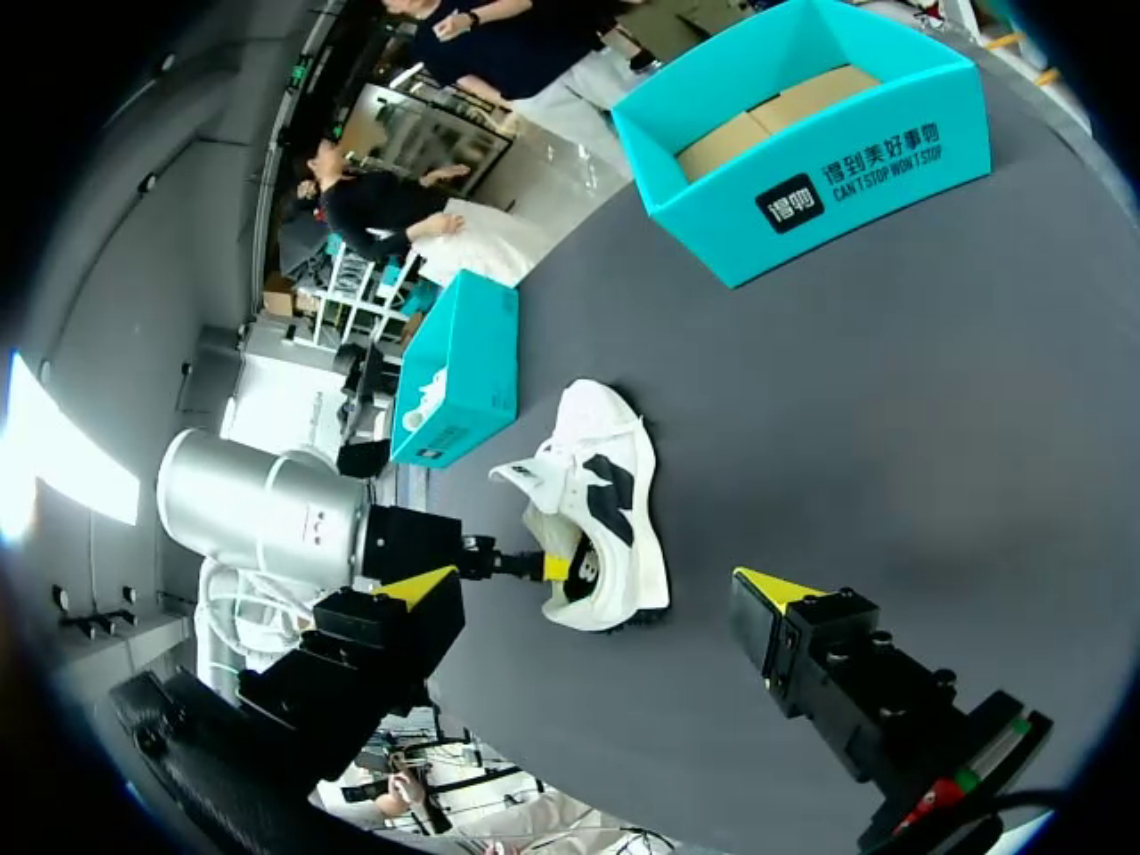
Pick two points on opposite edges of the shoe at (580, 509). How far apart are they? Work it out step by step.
True size ≈ 13.9 cm
Edges: (529, 530), (651, 482)
Size in the image = sqrt((651 - 529)^2 + (530 - 482)^2) = 131 px
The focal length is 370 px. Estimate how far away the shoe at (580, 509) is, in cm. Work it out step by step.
Distance = focal length * true size / size in the image = 370 * 13.9 / 131 = 39.3 cm
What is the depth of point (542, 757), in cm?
45.3
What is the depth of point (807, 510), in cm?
27.8
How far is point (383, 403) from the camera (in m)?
3.38
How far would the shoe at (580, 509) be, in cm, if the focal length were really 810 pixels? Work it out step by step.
Distance = focal length * true size / size in the image = 810 * 13.9 / 131 = 85.9 cm
